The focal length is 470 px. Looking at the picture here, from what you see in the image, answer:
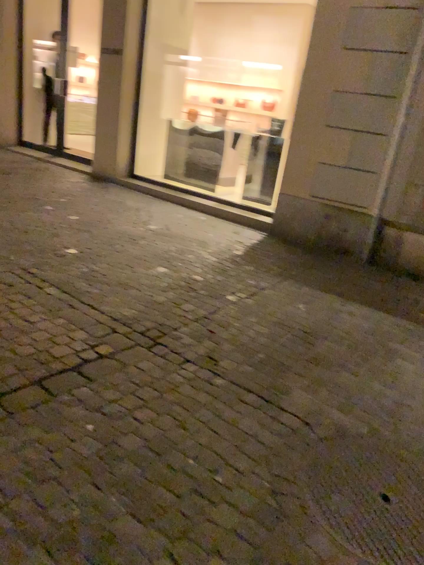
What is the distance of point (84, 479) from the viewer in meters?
1.66

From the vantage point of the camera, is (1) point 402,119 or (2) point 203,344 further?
(1) point 402,119

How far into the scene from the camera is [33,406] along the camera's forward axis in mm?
1998

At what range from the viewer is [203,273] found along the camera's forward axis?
12.7ft

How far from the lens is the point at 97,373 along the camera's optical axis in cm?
233

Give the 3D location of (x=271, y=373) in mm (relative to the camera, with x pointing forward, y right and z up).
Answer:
(2604, 336, -539)

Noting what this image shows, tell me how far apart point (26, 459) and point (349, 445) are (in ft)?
4.49

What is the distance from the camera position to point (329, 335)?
3139 mm

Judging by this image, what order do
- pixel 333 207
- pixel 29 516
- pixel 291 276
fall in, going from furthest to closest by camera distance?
pixel 333 207 > pixel 291 276 > pixel 29 516

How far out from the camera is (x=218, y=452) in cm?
193

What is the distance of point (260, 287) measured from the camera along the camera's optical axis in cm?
379

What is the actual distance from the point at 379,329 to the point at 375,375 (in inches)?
27.4

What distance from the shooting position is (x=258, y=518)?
5.38ft

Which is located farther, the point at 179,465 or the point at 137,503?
the point at 179,465

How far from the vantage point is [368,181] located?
183 inches

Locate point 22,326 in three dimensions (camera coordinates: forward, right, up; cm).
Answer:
(265, -107, -28)

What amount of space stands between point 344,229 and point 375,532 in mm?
3591

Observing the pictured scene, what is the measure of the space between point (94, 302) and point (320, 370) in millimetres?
1505

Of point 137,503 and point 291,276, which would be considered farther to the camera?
point 291,276

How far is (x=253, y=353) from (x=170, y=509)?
129 centimetres

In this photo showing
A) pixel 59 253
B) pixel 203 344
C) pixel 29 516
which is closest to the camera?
pixel 29 516

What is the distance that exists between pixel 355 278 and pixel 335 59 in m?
2.20

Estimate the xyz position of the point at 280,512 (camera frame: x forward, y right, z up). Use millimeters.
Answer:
(1692, 251, -853)
